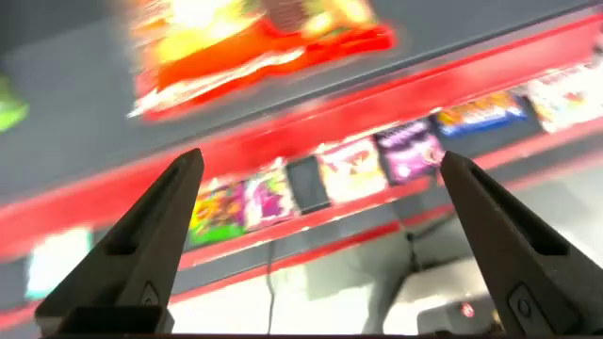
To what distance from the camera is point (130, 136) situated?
8.61 inches

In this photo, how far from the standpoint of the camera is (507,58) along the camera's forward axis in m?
0.217

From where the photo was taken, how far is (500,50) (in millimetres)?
211

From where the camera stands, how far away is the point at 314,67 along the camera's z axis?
0.216 meters

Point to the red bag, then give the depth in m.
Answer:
(254, 42), 0.198 m

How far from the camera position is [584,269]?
7.6cm

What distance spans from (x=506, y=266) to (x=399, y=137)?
554mm

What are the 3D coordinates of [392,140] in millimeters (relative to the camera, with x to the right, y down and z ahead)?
(182, -65, 618)

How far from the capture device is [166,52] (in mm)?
202

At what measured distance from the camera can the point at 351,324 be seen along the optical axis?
102.4 cm

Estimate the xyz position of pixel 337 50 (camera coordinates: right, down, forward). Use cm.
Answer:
(2.5, -8.4, 21.1)

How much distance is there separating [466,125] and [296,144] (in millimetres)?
508

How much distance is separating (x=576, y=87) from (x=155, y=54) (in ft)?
2.520

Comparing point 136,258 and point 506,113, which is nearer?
point 136,258

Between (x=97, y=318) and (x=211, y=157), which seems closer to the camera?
(x=97, y=318)

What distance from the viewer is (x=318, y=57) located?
0.212 m

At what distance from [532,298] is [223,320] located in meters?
1.100

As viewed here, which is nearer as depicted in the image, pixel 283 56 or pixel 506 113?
pixel 283 56
